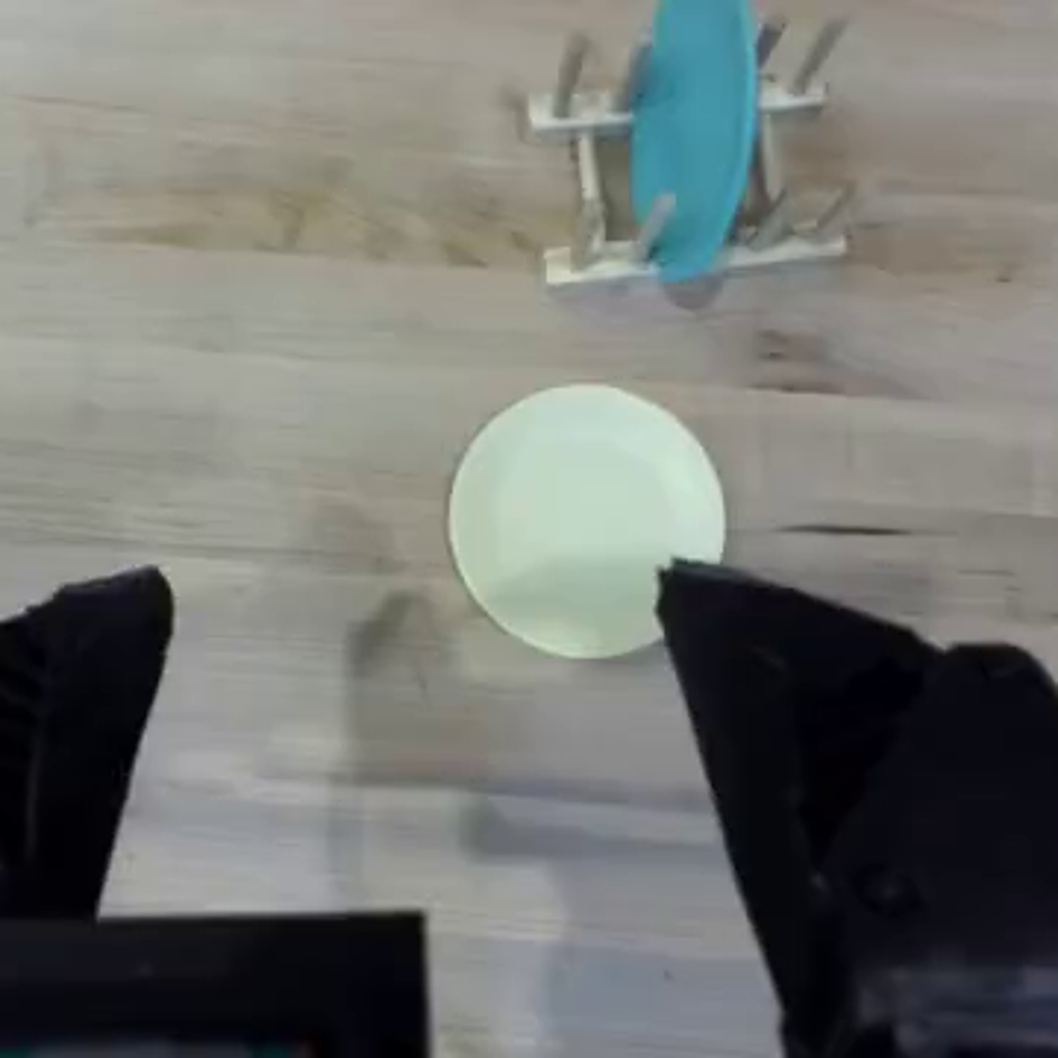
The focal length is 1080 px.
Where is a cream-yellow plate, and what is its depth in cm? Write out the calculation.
Pixel: (586, 483)
Opposite edges: (501, 622), (663, 413)
Size in the image = sqrt((663 - 501)^2 + (622 - 413)^2) = 264 px
Actual size ≈ 11.1 cm
Distance = focal length * actual size / size in the image = 1080 * 11.1 / 264 = 45.4 cm
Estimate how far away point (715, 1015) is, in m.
0.435
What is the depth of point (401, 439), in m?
0.463
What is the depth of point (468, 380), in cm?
46.5
